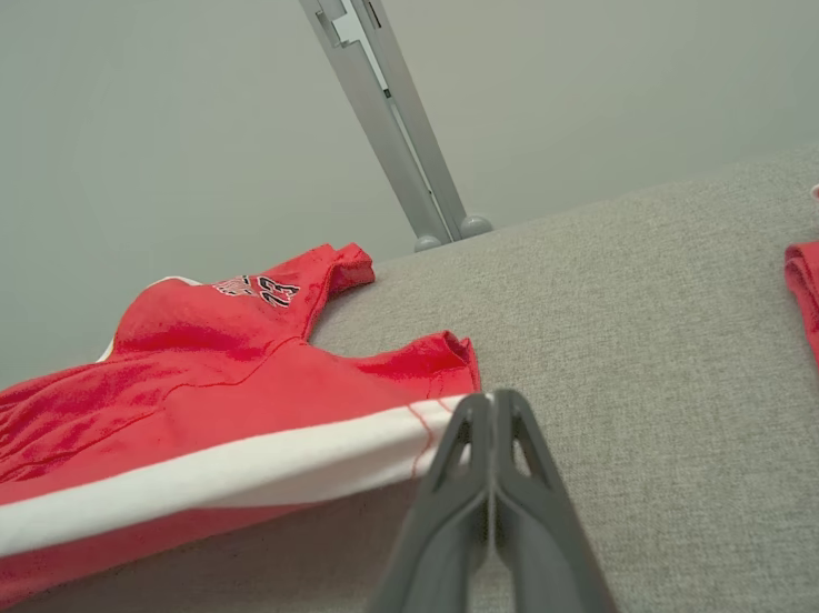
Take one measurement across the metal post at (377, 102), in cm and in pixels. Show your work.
Real size ~ 7.6 cm
Edges: (354, 114), (414, 85)
Size in the image = sqrt((414 - 354)**2 + (114 - 85)**2) = 67 px
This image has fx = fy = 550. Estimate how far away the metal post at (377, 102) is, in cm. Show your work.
Depth = focal length * real size / size in the image = 550 * 7.6 / 67 = 62.4 cm
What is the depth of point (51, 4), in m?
0.574
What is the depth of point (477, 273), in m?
0.314
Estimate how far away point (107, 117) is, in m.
0.650
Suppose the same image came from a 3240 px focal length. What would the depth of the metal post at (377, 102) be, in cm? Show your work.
Depth = focal length * real size / size in the image = 3240 * 7.6 / 67 = 367.5 cm
